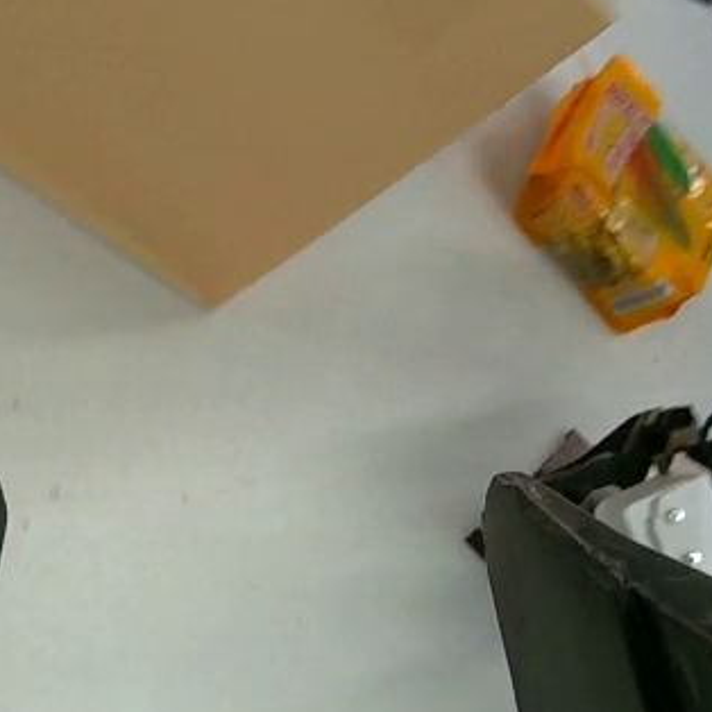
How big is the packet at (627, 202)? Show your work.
Actual span ≈ 14.9 cm
Opposite edges: (552, 119), (701, 284)
Apparent span = √((701 - 552)² + (284 - 119)²) = 222 px
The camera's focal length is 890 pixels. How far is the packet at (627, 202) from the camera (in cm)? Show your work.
Distance from the camera = focal length · actual span / apparent span = 890 · 14.9 / 222 = 59.7 cm
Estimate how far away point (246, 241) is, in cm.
41.1
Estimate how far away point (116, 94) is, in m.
0.360
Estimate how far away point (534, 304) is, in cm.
60.8
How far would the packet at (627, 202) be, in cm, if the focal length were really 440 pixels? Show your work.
Distance from the camera = focal length · actual span / apparent span = 440 · 14.9 / 222 = 29.5 cm
